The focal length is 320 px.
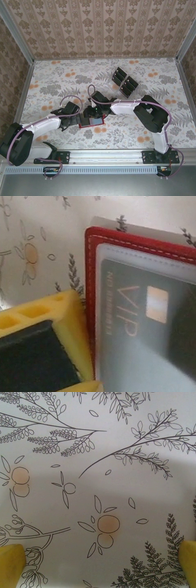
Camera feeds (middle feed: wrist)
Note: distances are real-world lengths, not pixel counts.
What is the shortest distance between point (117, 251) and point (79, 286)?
0.038 m

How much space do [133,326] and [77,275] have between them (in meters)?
0.042

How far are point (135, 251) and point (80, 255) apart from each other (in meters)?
0.038

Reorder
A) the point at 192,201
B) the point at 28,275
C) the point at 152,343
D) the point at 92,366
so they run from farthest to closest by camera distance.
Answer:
the point at 28,275 > the point at 92,366 > the point at 152,343 > the point at 192,201

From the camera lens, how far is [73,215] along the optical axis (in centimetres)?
13.9

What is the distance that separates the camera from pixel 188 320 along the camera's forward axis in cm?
9.9

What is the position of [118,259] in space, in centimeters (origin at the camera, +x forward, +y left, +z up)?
(11.6, -0.8, 1.3)

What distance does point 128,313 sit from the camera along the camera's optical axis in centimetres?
11.8

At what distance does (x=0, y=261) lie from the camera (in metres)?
0.205

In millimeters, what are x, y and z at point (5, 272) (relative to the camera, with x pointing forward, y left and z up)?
(203, 55, 13)

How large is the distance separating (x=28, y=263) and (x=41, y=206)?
0.036 meters

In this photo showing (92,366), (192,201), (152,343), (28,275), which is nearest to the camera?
(192,201)

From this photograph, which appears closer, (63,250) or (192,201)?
(192,201)

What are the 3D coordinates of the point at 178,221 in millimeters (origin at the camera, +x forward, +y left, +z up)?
(98, -25, 23)

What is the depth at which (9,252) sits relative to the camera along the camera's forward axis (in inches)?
7.61

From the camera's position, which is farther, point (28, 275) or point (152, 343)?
point (28, 275)

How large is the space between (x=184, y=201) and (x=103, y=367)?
0.078 meters

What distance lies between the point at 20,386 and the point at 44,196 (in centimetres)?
8.7

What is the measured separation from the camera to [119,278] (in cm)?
11.7

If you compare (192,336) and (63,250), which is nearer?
(192,336)

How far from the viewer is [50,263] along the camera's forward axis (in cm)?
16.2

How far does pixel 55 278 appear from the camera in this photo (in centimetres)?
16.2

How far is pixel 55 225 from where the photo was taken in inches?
5.92
